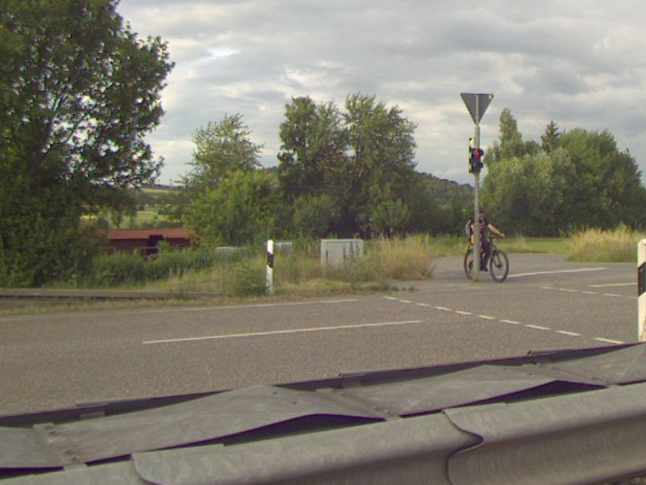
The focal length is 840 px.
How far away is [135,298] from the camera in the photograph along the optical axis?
14.2 meters

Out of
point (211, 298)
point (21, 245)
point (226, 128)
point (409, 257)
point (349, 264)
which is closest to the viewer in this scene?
point (211, 298)

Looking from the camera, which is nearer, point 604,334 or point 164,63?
point 604,334

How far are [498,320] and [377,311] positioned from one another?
77.0 inches

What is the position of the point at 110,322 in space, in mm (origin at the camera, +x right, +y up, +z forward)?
(-2825, -1013, 11516)

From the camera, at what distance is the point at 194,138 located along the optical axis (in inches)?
2883

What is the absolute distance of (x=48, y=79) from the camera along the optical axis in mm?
19020

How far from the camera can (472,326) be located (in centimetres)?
1071

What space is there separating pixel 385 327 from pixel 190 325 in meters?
2.51

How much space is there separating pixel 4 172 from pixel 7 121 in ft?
5.92

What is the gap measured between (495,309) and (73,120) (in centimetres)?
951

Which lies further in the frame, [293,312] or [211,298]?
[211,298]

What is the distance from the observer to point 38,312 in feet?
42.0

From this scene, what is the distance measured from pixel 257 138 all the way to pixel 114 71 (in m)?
57.6

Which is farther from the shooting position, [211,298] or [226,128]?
[226,128]

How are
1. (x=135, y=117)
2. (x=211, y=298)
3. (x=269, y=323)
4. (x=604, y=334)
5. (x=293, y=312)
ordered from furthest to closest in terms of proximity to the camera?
(x=135, y=117) → (x=211, y=298) → (x=293, y=312) → (x=269, y=323) → (x=604, y=334)

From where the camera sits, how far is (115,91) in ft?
54.3

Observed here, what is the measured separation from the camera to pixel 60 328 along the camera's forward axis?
1093 cm

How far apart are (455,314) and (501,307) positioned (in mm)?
1224

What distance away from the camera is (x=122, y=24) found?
17323mm

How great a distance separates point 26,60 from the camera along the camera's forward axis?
18333 millimetres

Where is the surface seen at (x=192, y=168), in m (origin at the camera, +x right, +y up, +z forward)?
(-10.83, 5.99, 70.91)

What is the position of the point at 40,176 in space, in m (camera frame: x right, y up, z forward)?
(-6.04, 1.37, 18.35)
